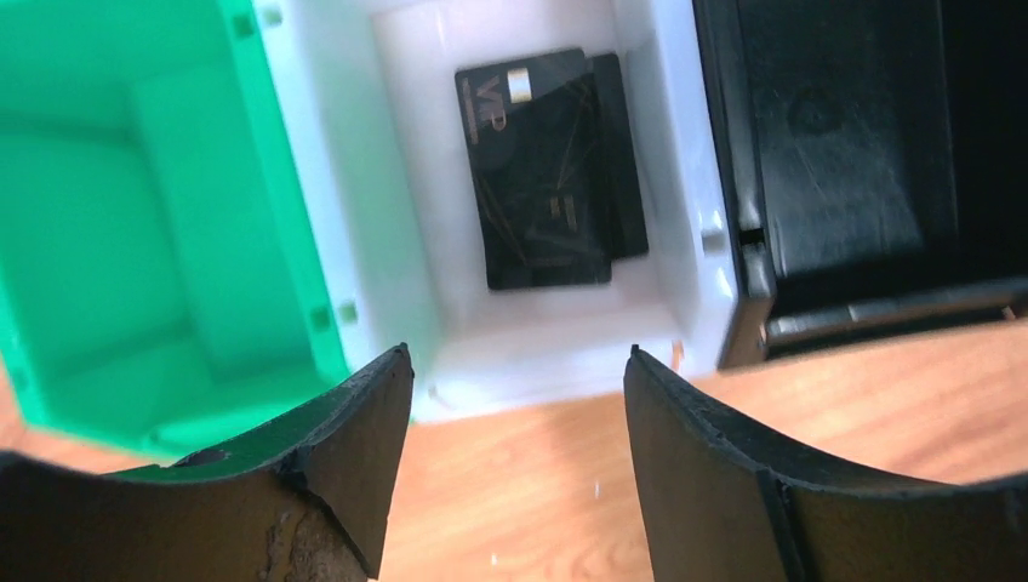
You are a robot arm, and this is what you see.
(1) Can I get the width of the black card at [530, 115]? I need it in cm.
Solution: 5 cm.
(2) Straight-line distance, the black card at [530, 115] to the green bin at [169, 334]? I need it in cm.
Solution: 19 cm.
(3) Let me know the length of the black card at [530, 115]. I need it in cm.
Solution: 9 cm.
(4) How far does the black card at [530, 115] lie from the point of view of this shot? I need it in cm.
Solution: 21 cm.
